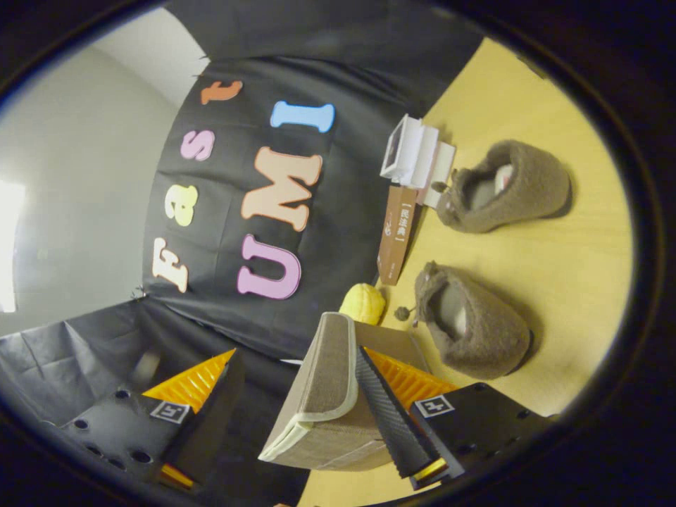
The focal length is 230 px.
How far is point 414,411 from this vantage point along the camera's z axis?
0.222 feet

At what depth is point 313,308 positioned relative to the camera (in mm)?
1042

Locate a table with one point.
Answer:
[576, 291]

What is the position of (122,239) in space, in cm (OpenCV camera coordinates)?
(-136.4, -12.5, 99.5)

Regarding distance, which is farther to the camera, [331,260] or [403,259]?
[331,260]

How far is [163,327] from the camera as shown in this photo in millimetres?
931

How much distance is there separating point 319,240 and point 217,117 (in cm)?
95.9

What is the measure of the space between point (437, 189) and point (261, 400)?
955 millimetres

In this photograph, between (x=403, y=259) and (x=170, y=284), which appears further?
(x=170, y=284)

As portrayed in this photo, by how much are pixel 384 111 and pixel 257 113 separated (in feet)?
1.996

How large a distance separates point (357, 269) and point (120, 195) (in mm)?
1478

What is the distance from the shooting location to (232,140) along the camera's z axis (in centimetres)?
93.2

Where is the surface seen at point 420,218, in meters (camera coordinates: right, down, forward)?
(0.223, -0.107, 0.586)

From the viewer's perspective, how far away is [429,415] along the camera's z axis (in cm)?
6.1

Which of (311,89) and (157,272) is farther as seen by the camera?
(157,272)

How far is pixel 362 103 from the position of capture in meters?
0.838

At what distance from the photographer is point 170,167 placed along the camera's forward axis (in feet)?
3.209

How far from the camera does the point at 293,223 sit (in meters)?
0.994
